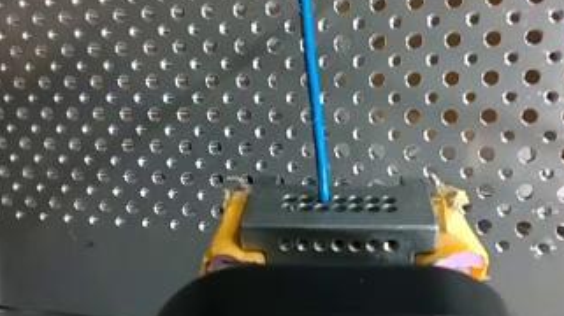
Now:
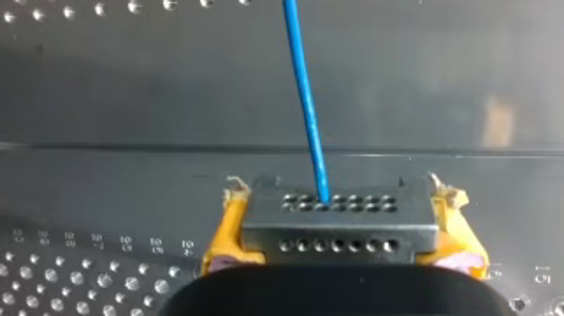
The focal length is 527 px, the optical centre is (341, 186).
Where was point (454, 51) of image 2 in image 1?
hidden
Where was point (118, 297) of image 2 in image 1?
out of view
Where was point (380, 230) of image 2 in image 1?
moved
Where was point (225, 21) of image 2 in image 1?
hidden
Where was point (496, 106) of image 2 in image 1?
out of view
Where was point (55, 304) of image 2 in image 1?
out of view
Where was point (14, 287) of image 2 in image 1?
out of view
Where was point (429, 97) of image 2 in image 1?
hidden
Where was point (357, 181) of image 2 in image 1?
out of view
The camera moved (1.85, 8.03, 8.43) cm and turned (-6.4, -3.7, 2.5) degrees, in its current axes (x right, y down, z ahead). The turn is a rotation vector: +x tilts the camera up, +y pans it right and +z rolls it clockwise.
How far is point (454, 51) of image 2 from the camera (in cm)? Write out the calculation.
In image 1: hidden, so can't triangulate
Depth ~ 24.1 cm
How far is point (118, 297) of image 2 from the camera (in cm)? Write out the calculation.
In image 1: out of view, so can't triangulate
Depth ~ 32.2 cm
